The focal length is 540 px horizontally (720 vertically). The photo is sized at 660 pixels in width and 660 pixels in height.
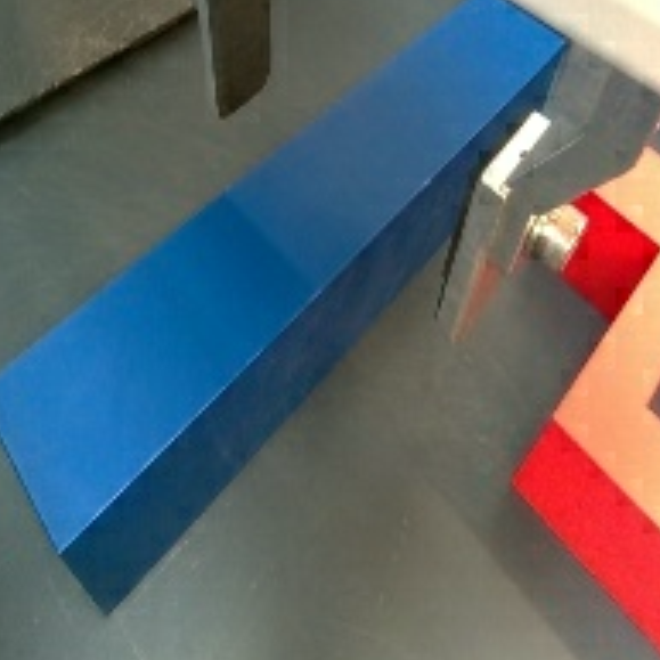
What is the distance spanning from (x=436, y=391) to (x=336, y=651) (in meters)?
0.064

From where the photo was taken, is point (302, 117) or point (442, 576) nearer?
point (442, 576)

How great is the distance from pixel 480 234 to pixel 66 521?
9.9 centimetres

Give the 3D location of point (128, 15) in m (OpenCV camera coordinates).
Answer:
(-0.086, -0.101, 0.218)

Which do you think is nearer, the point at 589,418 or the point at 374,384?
the point at 589,418

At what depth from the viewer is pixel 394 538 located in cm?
14.6

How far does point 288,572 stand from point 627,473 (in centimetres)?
8.3

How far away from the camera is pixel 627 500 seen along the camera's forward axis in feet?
0.413

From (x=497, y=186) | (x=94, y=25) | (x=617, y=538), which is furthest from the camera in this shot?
(x=94, y=25)

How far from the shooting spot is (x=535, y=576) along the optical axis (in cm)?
14.5

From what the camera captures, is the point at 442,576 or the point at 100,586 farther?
the point at 442,576

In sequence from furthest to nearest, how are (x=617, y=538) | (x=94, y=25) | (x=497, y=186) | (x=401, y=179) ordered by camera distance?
(x=94, y=25) > (x=401, y=179) > (x=617, y=538) > (x=497, y=186)

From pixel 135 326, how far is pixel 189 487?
0.106 feet

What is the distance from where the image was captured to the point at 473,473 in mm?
156

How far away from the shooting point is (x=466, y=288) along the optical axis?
0.438ft

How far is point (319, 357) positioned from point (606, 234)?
0.096m

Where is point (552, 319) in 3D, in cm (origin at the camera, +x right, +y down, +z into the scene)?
(7.4, -0.3, 18.3)

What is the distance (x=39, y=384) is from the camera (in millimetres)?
117

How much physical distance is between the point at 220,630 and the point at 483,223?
3.78 inches

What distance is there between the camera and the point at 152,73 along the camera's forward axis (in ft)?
0.736

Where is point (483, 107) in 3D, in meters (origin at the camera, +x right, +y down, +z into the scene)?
(0.049, -0.054, 0.172)

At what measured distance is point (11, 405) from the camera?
0.376ft

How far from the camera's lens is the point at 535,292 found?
0.616ft
